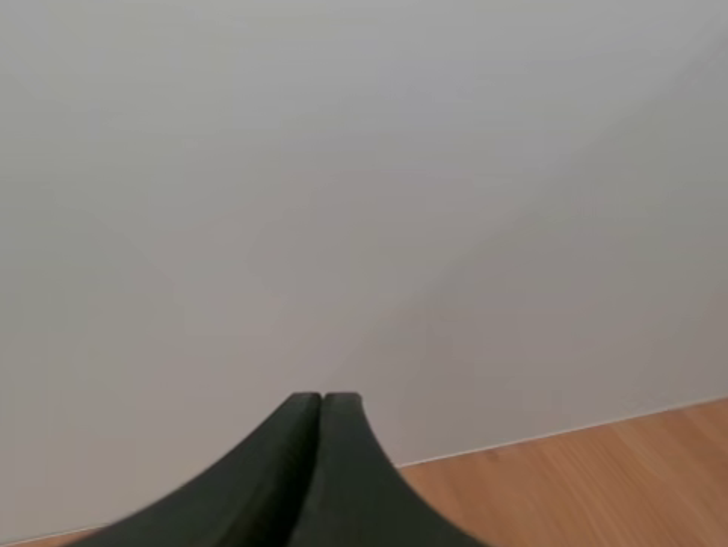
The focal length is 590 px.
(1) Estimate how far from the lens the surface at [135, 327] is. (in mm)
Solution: I'd say 447 mm.
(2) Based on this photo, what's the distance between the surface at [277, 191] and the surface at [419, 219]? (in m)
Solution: The distance is about 0.109 m.
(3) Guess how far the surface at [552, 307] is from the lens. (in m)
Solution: Maybe 0.508 m.
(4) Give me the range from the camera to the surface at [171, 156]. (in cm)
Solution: Somewhere near 39.2 cm.
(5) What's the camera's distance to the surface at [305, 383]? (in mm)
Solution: Roughly 498 mm from the viewpoint.
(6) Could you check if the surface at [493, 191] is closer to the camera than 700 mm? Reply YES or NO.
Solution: YES
